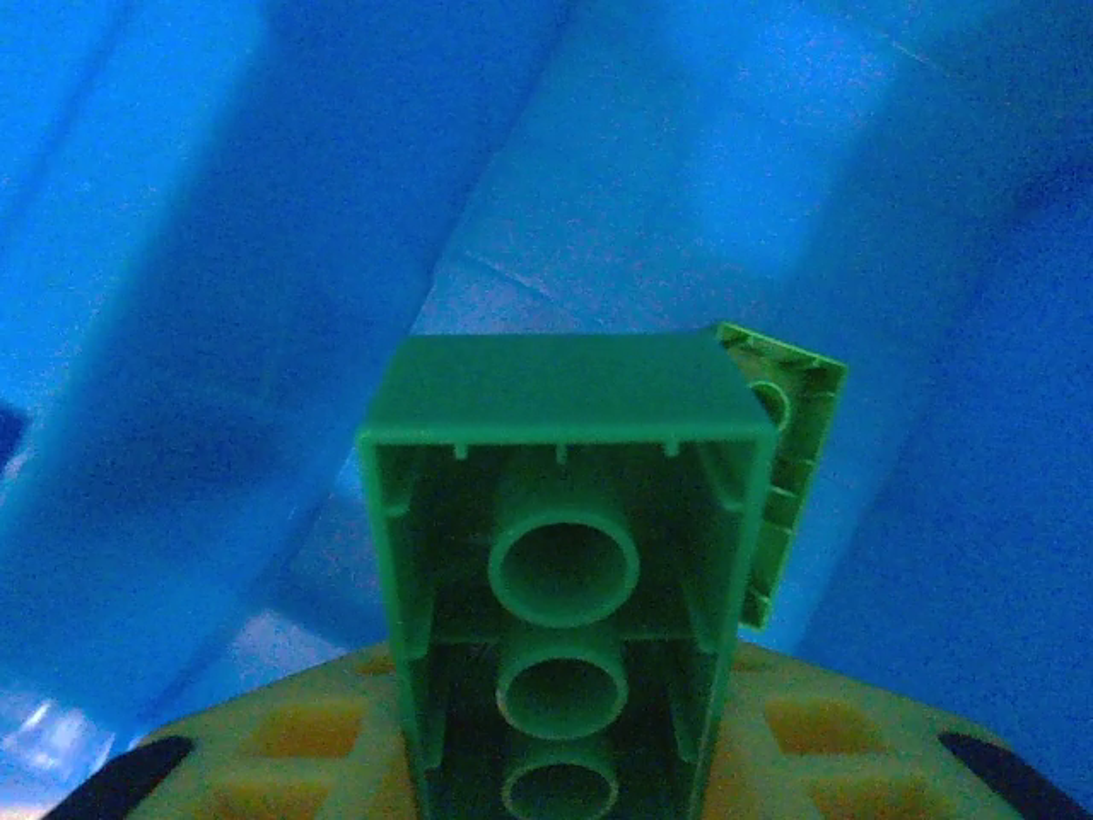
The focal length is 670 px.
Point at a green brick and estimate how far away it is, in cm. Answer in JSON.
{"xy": [567, 486], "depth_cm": 6.0}
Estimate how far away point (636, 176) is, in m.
0.17
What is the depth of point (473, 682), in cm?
8.0
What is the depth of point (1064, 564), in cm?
12.3
